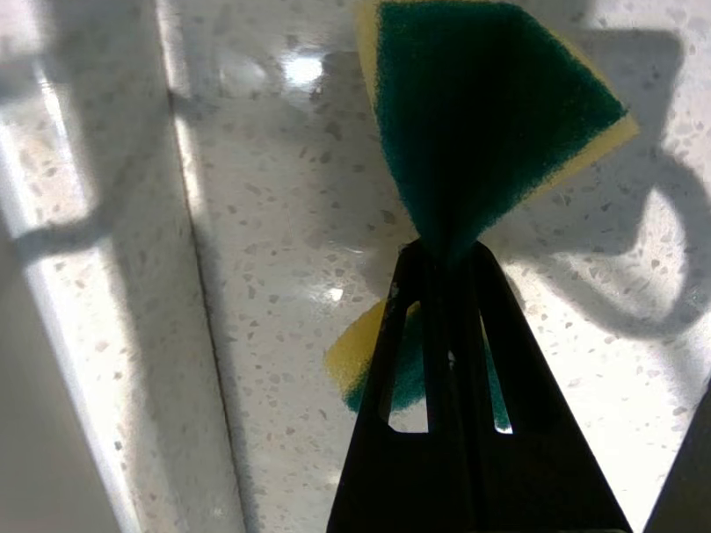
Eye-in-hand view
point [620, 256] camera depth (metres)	0.142
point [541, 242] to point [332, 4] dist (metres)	0.074
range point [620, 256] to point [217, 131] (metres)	0.104
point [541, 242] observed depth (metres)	0.142
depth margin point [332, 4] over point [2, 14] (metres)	0.022
